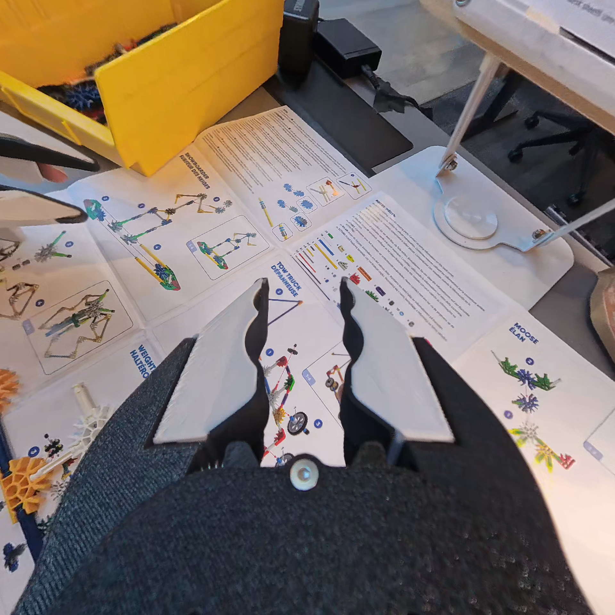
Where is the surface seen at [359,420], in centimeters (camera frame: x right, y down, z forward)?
(1.4, 3.1, 7.1)

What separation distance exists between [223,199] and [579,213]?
185.8 cm

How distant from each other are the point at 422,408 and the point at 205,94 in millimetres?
374

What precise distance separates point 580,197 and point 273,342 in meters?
1.899

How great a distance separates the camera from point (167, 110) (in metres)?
0.257

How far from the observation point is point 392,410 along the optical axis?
0.068m

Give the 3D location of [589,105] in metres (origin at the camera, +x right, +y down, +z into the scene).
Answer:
(0.168, -0.121, 0.154)

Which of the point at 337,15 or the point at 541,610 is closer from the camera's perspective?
the point at 541,610

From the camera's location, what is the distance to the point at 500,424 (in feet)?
0.214

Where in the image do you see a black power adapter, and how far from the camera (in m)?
(346, 46), 0.382 m

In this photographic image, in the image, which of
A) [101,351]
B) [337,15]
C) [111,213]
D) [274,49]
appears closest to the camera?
[101,351]

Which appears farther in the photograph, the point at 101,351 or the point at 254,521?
the point at 101,351

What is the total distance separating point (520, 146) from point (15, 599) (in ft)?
6.834

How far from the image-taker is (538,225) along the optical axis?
12.22 inches

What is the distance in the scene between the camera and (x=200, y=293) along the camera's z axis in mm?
240

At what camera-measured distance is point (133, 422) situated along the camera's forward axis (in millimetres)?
65

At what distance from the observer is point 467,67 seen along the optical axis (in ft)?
5.852

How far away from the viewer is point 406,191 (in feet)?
1.027
